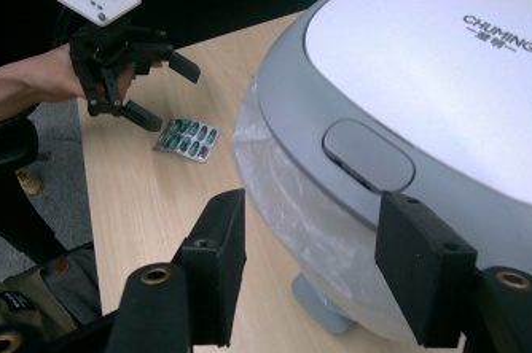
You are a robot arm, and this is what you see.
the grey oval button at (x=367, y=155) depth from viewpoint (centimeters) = 14.4
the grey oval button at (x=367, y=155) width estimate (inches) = 0.8
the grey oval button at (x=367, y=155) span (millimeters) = 39
